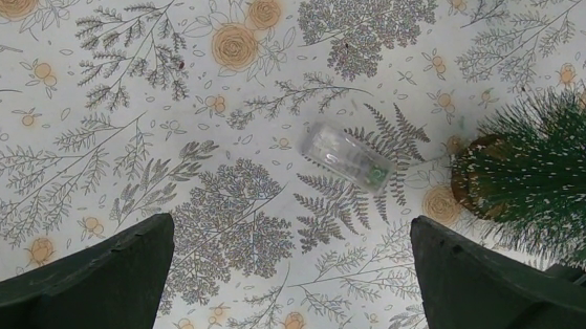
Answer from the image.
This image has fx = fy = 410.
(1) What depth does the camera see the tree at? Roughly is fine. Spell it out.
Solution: nine inches
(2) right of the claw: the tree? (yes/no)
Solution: yes
